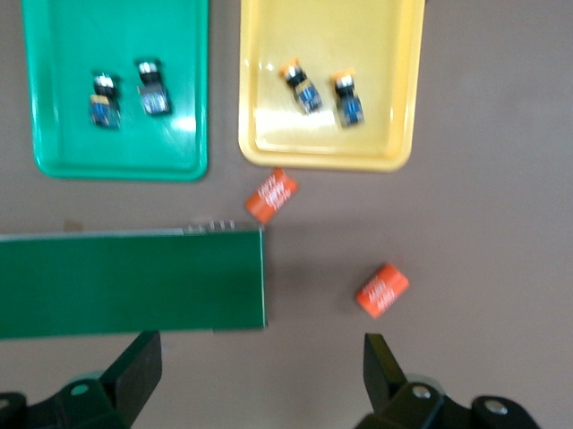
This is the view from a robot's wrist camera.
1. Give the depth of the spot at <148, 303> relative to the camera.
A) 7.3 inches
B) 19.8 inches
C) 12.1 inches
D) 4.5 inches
B) 19.8 inches
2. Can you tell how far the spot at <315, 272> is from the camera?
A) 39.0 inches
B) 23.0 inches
B) 23.0 inches
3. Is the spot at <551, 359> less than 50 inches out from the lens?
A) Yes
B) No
A) Yes
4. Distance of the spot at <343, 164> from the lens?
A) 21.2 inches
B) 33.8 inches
A) 21.2 inches
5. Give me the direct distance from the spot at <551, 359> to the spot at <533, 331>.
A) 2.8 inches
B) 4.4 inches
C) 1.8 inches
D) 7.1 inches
A) 2.8 inches
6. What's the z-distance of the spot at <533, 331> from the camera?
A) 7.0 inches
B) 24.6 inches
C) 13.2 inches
B) 24.6 inches
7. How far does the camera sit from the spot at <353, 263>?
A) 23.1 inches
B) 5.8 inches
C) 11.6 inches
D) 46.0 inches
A) 23.1 inches
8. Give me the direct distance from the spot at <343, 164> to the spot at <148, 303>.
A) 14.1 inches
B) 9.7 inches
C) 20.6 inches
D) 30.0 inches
A) 14.1 inches
